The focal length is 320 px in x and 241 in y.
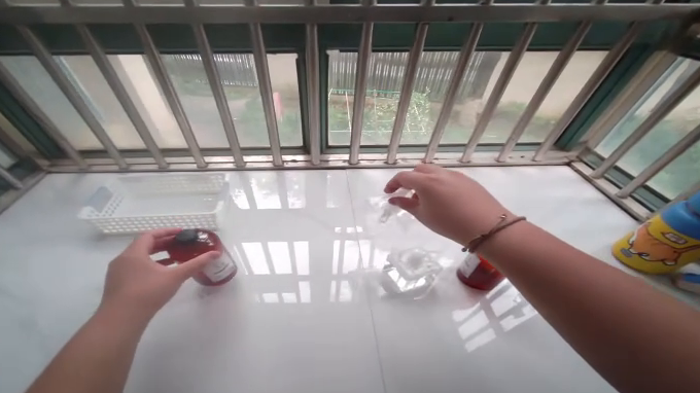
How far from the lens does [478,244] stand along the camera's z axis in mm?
316

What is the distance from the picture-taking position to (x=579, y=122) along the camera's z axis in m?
0.872

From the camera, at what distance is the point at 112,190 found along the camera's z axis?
0.653 metres

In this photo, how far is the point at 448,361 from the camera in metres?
0.428

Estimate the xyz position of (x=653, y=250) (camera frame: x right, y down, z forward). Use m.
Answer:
(0.527, 0.127, 0.584)

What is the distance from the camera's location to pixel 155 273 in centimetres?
35.8

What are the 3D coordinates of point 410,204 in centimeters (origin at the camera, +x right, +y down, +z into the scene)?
(7.6, 1.5, 40.9)

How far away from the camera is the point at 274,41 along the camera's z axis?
644 mm

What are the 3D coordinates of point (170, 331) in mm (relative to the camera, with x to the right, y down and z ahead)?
(-275, 275, 449)

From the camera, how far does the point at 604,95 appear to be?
0.811 metres

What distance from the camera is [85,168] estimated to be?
0.787 metres

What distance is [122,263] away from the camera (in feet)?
1.147
